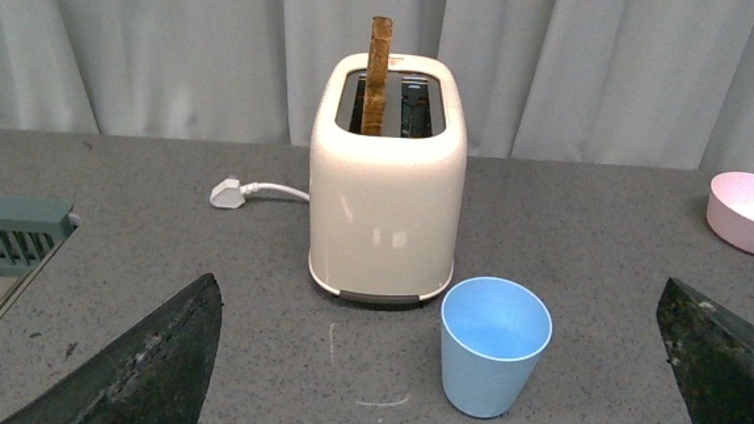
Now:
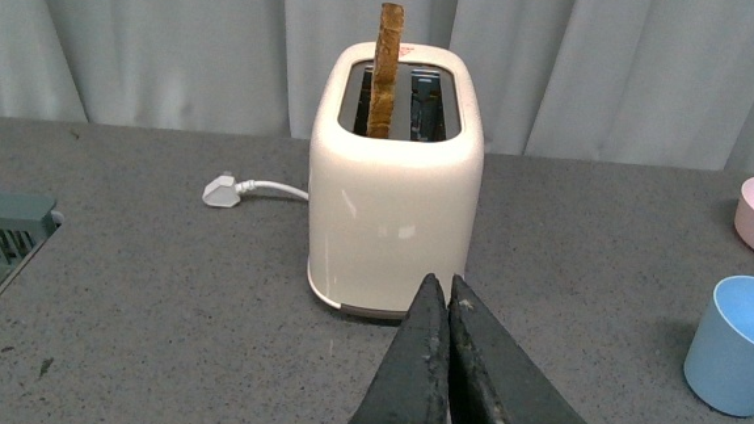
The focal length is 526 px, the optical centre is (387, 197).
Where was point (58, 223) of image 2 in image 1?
[75, 225]
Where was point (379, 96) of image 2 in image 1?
[372, 98]
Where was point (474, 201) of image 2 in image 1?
[459, 192]
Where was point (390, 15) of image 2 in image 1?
[380, 26]
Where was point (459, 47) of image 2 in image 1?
[446, 57]
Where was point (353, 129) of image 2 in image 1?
[348, 129]
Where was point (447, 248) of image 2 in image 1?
[436, 236]
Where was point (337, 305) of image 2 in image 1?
[337, 291]
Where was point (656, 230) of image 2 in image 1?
[633, 223]
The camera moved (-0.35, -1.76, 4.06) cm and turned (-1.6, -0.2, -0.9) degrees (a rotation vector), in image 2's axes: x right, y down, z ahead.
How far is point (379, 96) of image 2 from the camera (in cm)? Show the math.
Match in image 1: (372, 98)
Lens distortion: small
Without the rotation = (372, 98) rotated by (1.6, 0.2, 0.9) degrees = (375, 83)
Parallax in y = 83 - 96 = -13 px
Pixels from centre = 83 - 197 = -114 px
Depth = (focal length * move down - pixels from centre * move ahead) / parallax = (526 * (-1.76) - (-114) * 4.06) / (-13) = (-925.76 - (-462.84)) / (-13) = -462.92 / (-13) = 35.6 cm
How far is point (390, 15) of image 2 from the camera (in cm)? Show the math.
Match in image 1: (380, 26)
Lens distortion: small
Without the rotation = (380, 26) rotated by (1.6, 0.2, 0.9) degrees = (385, 10)
Parallax in x = 385 - 390 = -5 px, too small to triangulate
Estimated depth: about 36.0 cm
